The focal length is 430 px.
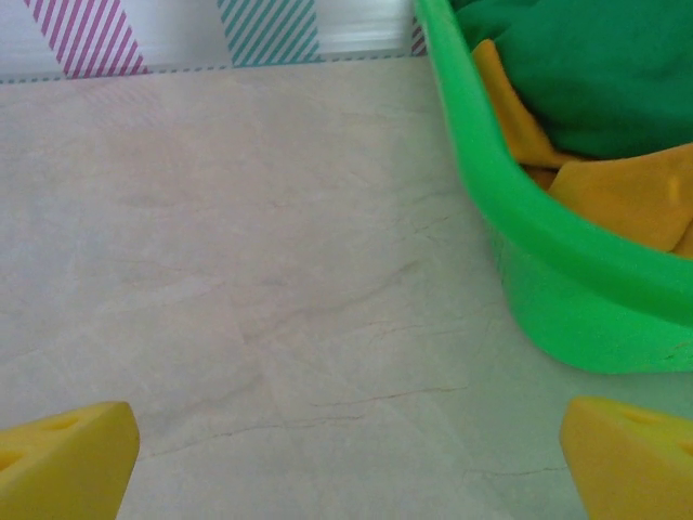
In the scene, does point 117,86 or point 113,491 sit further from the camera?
point 117,86

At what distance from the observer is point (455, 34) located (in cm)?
17.7

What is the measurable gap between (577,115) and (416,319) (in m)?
0.112

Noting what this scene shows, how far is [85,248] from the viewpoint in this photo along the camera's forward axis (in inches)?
9.69

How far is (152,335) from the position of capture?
0.665ft

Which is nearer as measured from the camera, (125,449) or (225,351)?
(125,449)

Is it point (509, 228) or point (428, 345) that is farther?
point (428, 345)

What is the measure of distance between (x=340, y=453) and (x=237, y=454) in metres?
0.040

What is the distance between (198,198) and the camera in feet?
0.880

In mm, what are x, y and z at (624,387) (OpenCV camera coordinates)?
(114, 51, 169)

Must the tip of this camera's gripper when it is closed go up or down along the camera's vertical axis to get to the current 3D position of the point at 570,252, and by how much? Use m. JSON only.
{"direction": "up", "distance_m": 0.037}

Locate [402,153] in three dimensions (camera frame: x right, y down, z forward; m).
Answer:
(0.041, -0.072, 0.284)

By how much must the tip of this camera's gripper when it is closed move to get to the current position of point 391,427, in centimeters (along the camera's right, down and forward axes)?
(1.8, 3.0, 7.3)

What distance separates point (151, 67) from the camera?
0.423 m

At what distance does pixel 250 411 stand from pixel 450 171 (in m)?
0.184

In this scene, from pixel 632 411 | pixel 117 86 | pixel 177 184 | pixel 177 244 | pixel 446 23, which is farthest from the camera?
pixel 117 86

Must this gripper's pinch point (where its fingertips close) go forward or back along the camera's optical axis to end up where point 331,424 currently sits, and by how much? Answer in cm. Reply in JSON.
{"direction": "forward", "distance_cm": 7.6}

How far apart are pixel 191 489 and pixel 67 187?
8.99 inches

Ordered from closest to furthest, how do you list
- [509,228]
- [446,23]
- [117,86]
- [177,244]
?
[509,228] < [446,23] < [177,244] < [117,86]

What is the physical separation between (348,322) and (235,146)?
17.1 centimetres

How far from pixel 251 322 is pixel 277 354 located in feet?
0.076

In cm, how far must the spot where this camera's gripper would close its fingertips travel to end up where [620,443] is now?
5.1

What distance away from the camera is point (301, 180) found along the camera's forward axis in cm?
27.2

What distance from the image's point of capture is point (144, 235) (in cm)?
24.9

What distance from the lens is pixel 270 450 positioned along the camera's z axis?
163 millimetres

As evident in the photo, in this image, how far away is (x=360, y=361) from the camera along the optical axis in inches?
7.32

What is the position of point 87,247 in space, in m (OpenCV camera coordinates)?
(-0.149, -0.008, 0.247)
